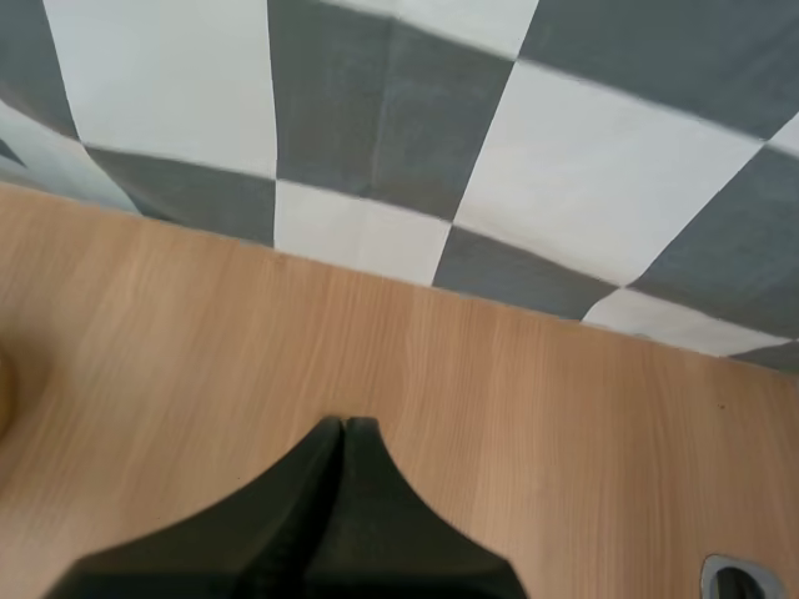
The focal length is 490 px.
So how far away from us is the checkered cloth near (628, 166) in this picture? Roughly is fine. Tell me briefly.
Roughly 324 mm from the viewpoint.
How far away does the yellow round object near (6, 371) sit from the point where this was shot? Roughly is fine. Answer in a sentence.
Its depth is about 361 mm.
